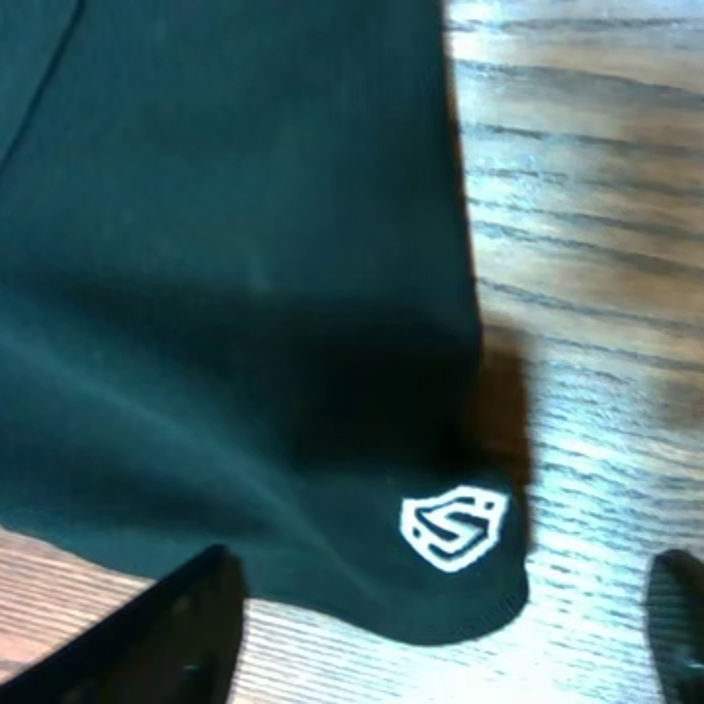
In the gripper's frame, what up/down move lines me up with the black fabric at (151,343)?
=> 0.021 m up
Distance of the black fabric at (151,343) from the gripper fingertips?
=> 0.073 m
